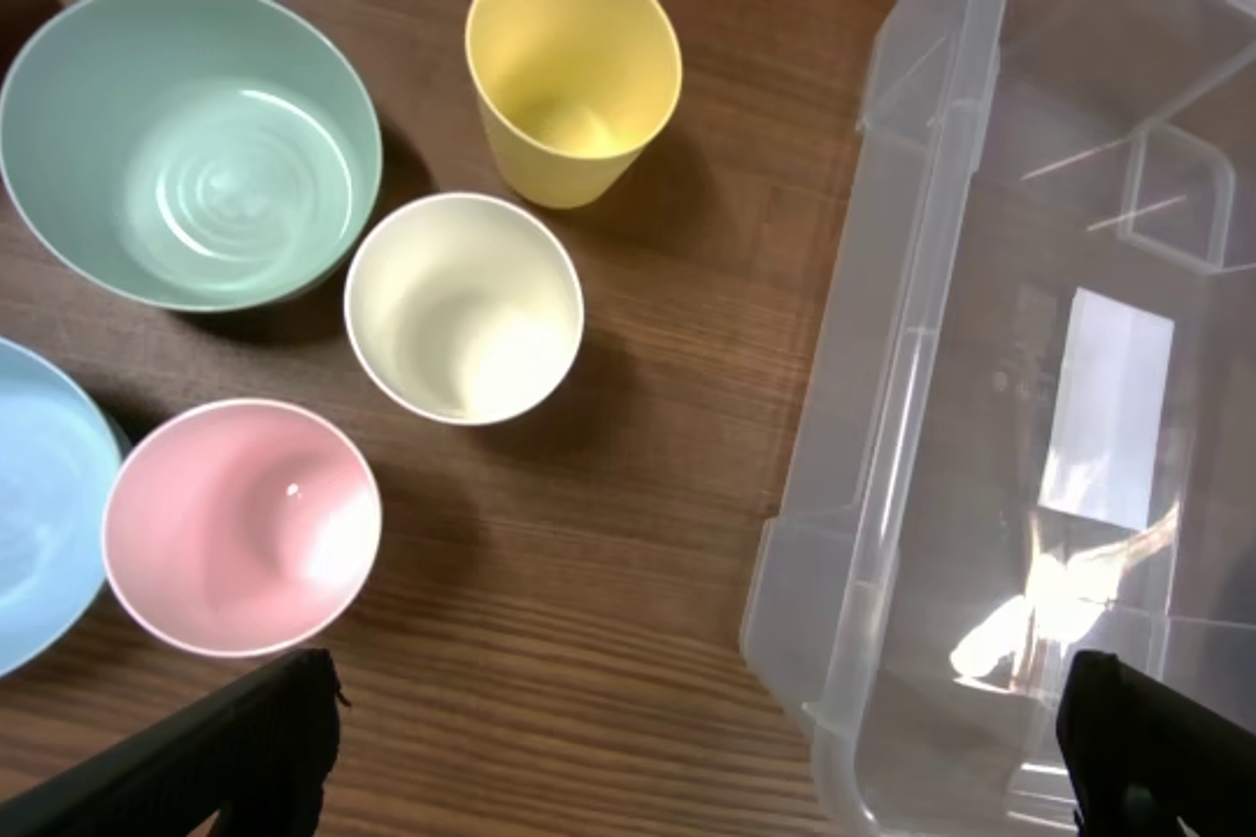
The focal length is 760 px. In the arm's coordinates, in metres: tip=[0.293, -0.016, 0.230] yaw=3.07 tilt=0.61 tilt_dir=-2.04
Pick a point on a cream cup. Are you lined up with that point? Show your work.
Cream cup: at (464, 303)
Where the gripper would land, going straight down: (553, 550)
Gap right in the picture ≈ -0.042 m
Gap up in the picture ≈ 0.106 m
Picture right, in the arm's axes = (cos(yaw), sin(yaw)) = (cos(3.07), sin(3.07)) = (-0.997, 0.072)
Picture up, in the arm's axes = (-sin(yaw), cos(yaw)) = (-0.072, -0.997)
Move = gap right × picture right + gap up × picture up = -0.042 × (-0.997, 0.072) + 0.106 × (-0.072, -0.997) = (0.034, -0.109) m
New position = tip + move = (0.293, -0.016) + (0.034, -0.109) = (0.327, -0.125) m
Length of the move = √(0.034² + (-0.109)²) = 0.114 m
Lined up (within 0.02 m)? 0.114 ≥ 0.02, so no
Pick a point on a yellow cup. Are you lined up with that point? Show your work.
Yellow cup: at (568, 94)
Where the gripper would land, going straight down: (553, 550)
Gap right in the picture ≈ -0.001 m
Gap up in the picture ≈ 0.204 m
Picture right, in the arm's axes = (cos(yaw), sin(yaw)) = (cos(3.07), sin(3.07)) = (-0.997, 0.072)
Picture up, in the arm's axes = (-sin(yaw), cos(yaw)) = (-0.072, -0.997)
Move = gap right × picture right + gap up × picture up = -0.001 × (-0.997, 0.072) + 0.204 × (-0.072, -0.997) = (-0.014, -0.203) m
New position = tip + move = (0.293, -0.016) + (-0.014, -0.203) = (0.279, -0.219) m
Length of the move = √((-0.014)² + (-0.203)²) = 0.203 m
Lined up (within 0.02 m)? 0.203 ≥ 0.02, so no
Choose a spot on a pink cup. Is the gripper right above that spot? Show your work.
Pink cup: at (245, 524)
Where the gripper would land, going straight down: (553, 550)
Gap right in the picture ≈ -0.121 m
Gap up in the picture ≈ 0.011 m
Picture right, in the arm's axes = (cos(yaw), sin(yaw)) = (cos(3.07), sin(3.07)) = (-0.997, 0.072)
Picture up, in the arm's axes = (-sin(yaw), cos(yaw)) = (-0.072, -0.997)
Move = gap right × picture right + gap up × picture up = -0.121 × (-0.997, 0.072) + 0.011 × (-0.072, -0.997) = (0.120, -0.020) m
New position = tip + move = (0.293, -0.016) + (0.120, -0.020) = (0.413, -0.036) m
Length of the move = √(0.120² + (-0.020)²) = 0.122 m
Lined up (within 0.02 m)? 0.122 ≥ 0.02, so no
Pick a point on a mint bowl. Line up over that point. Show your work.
Mint bowl: at (191, 152)
Where the gripper would land, going straight down: (553, 550)
Gap right in the picture ≈ -0.151 m
Gap up in the picture ≈ 0.162 m
Picture right, in the arm's axes = (cos(yaw), sin(yaw)) = (cos(3.07), sin(3.07)) = (-0.997, 0.072)
Picture up, in the arm's axes = (-sin(yaw), cos(yaw)) = (-0.072, -0.997)
Move = gap right × picture right + gap up × picture up = -0.151 × (-0.997, 0.072) + 0.162 × (-0.072, -0.997) = (0.139, -0.172) m
New position = tip + move = (0.293, -0.016) + (0.139, -0.172) = (0.432, -0.188) m
Length of the move = √(0.139² + (-0.172)²) = 0.221 m
Lined up before moving (within 0.02 m)? 0.221 ≥ 0.02, so no
